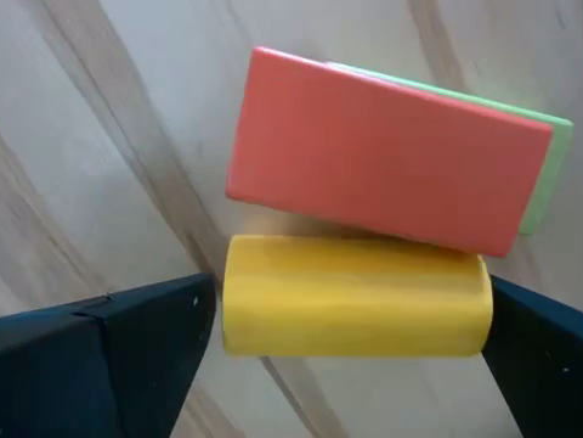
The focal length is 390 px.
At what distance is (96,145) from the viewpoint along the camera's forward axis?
104 mm

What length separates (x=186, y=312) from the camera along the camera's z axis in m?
0.089

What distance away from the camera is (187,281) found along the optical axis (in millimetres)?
97

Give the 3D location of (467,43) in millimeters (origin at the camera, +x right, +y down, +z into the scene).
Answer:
(45, -45, 100)

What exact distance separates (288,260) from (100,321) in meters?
0.040

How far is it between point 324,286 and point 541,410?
0.050 metres

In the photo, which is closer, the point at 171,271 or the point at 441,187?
the point at 441,187

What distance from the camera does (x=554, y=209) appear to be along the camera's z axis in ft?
0.369

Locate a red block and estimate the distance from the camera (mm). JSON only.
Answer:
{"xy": [388, 164], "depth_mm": 79}

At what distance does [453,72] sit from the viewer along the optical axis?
4.00 inches

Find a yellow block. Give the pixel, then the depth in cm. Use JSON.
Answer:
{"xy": [357, 298], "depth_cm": 8.4}

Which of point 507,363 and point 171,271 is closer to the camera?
point 507,363

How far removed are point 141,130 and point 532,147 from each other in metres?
0.091

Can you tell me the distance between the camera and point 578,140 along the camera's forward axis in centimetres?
10.7

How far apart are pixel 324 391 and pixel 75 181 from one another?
0.318 feet

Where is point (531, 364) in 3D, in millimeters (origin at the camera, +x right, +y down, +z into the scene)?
(50, 30, 79)

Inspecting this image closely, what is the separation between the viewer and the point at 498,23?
3.89 inches

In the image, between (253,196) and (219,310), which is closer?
(253,196)

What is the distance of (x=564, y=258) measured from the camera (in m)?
0.117
